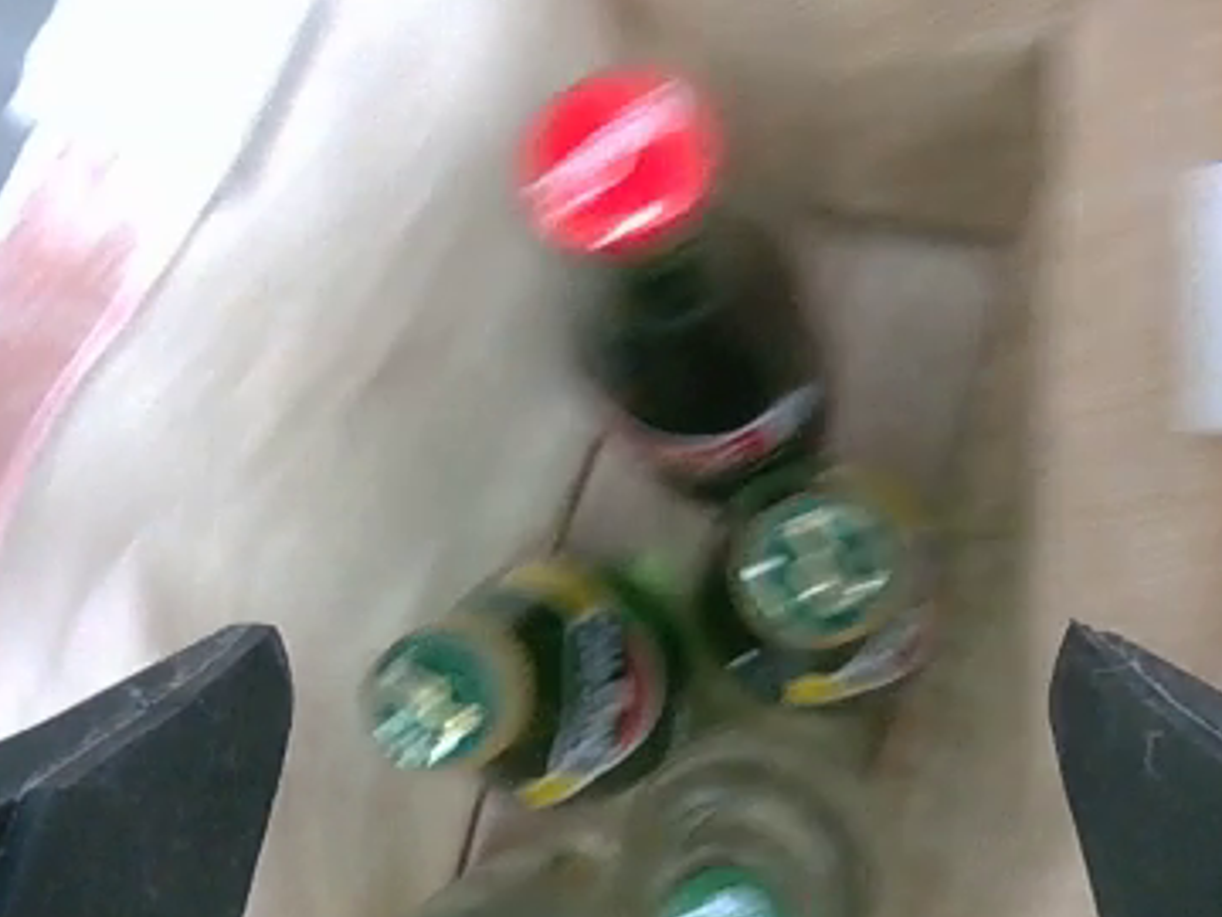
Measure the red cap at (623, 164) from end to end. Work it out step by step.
Actual size ≈ 2.8 cm
Edge pixels: (521, 164), (717, 164)
Size in the image = 717 − 521 = 196 px
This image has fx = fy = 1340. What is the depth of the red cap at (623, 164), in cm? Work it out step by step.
Depth = focal length × actual size ÷ size in the image = 1340 × 2.8 ÷ 196 = 19.1 cm
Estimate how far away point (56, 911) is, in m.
0.097
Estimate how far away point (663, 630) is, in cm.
33.9
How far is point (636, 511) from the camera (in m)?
0.426
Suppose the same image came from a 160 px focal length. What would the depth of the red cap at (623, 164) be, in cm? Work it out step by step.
Depth = focal length × actual size ÷ size in the image = 160 × 2.8 ÷ 196 = 2.3 cm
